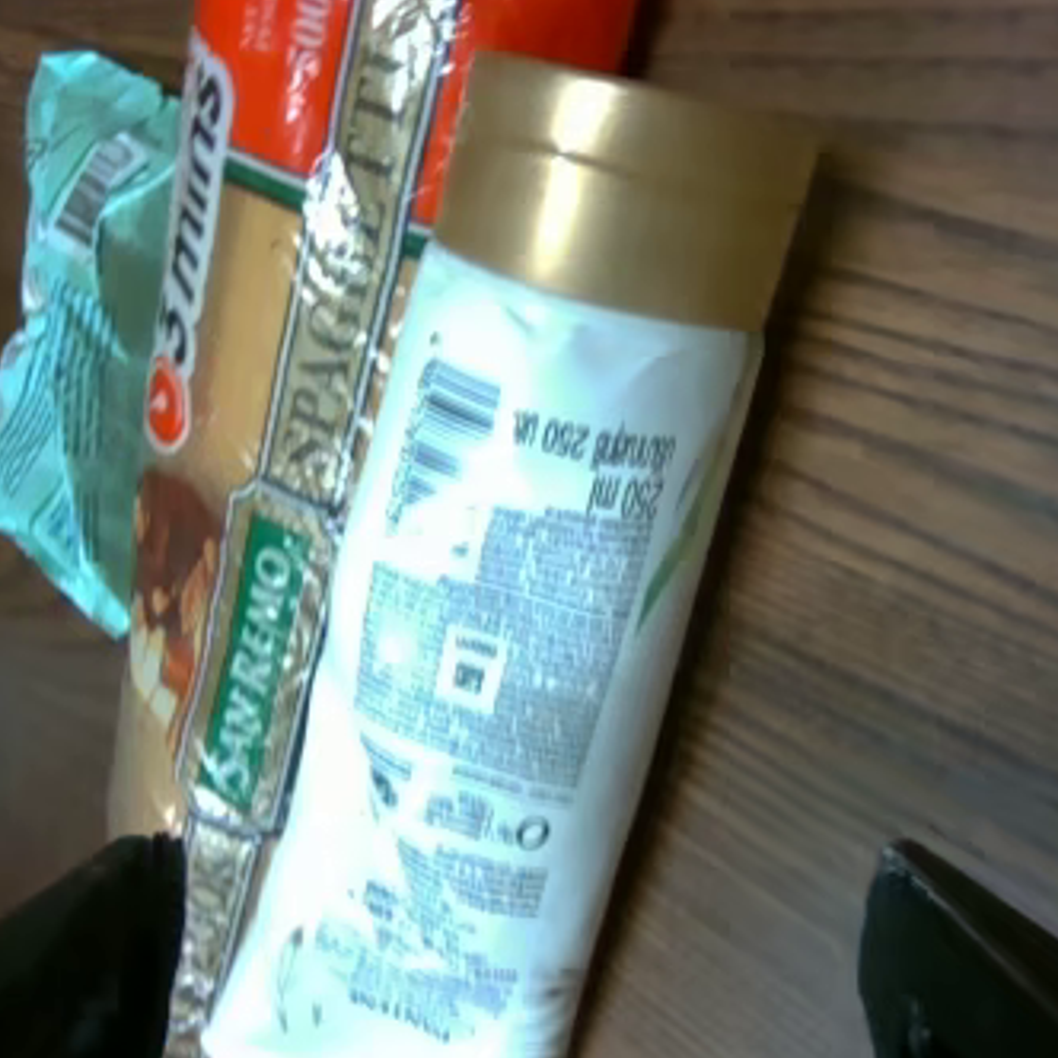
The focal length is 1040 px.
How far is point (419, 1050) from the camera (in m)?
0.197
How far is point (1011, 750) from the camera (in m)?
0.143
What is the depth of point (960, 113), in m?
0.138
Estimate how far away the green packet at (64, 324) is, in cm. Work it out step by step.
Actual size ≈ 13.0 cm
Opposite edges: (39, 567), (92, 56)
Size in the image = sqrt((92 - 39)^2 + (567 - 56)^2) = 514 px
Depth = focal length * actual size / size in the image = 1040 * 13.0 / 514 = 26.3 cm
